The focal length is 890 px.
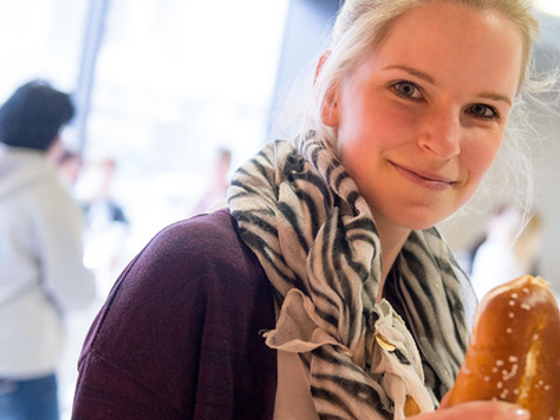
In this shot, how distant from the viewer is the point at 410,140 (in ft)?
3.29

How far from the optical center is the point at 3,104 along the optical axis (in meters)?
2.87

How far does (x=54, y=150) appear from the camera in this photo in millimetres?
3073

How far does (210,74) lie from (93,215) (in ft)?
5.38

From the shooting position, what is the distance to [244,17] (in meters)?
7.04

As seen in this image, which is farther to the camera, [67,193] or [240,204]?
[67,193]

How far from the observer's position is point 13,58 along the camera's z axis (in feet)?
17.2

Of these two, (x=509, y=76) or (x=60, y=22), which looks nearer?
(x=509, y=76)

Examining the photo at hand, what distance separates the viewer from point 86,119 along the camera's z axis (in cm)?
582

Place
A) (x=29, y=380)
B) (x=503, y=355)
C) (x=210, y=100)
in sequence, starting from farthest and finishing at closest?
(x=210, y=100) → (x=29, y=380) → (x=503, y=355)

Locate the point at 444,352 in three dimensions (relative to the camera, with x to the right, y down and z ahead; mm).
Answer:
(228, 198, 1217)

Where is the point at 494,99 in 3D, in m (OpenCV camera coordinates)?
(0.25, -0.13, 1.01)

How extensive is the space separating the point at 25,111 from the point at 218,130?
422 centimetres

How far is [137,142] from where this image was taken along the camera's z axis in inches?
249

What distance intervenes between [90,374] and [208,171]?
538cm

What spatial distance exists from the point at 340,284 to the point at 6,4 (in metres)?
4.61

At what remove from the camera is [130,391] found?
33.7 inches

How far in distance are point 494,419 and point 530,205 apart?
788 mm

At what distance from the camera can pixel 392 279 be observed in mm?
1266

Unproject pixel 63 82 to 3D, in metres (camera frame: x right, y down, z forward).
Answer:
(-1.34, -0.79, 5.67)

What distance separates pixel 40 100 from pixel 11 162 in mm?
215

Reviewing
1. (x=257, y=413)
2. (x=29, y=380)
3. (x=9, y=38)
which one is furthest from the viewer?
(x=9, y=38)

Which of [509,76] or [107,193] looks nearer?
[509,76]
